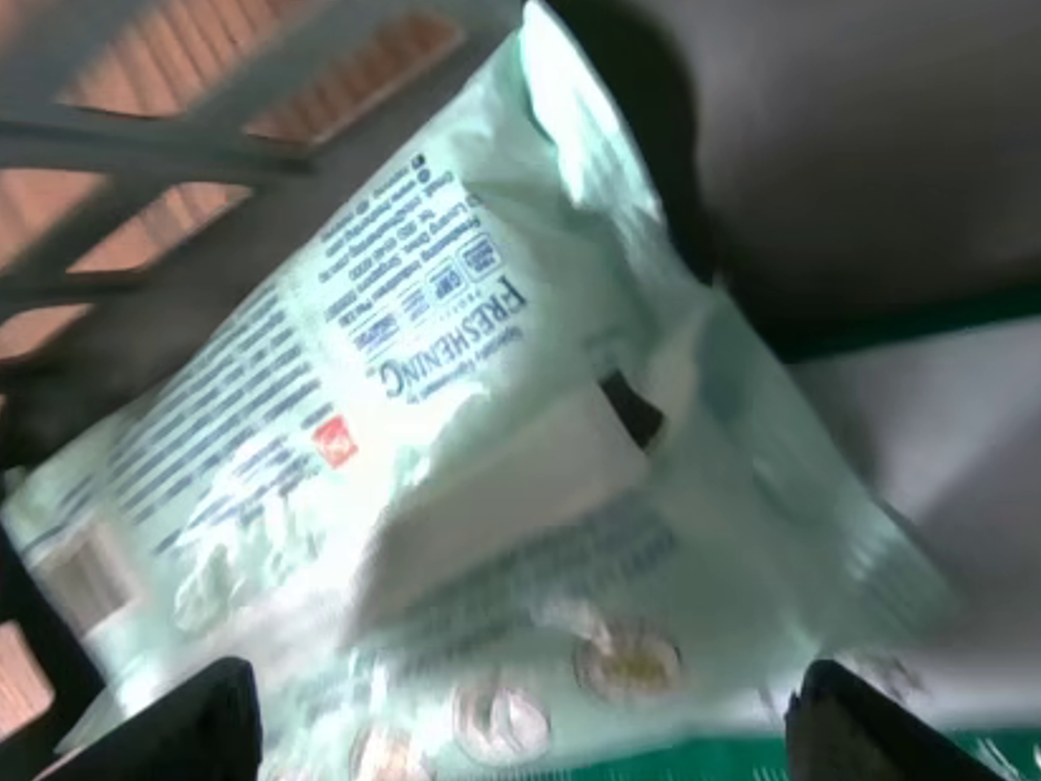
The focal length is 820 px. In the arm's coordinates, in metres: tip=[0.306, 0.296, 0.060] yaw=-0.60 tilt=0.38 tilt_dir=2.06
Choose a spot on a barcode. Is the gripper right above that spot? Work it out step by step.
Barcode: at (87, 582)
Where the gripper would land: (515, 694)
Error right in the picture ≈ -0.070 m
Error up in the picture ≈ -0.001 m
Picture right, in the arm's axes = (cos(yaw), sin(yaw)) = (cos(-0.60), sin(-0.60)) = (0.825, -0.565)
Picture up, in the arm's axes = (-sin(yaw), cos(yaw)) = (0.565, 0.825)
Move = error right × picture right + error up × picture up = -0.070 × (0.825, -0.565) + (-0.001) × (0.565, 0.825) = (-0.058, 0.039) m
New position = tip + move = (0.306, 0.296) + (-0.058, 0.039) = (0.248, 0.335) m
Length of the move = √((-0.058)² + 0.039²) = 0.070 m
Lined up (within 0.02 m)? 0.070 ≥ 0.02, so no
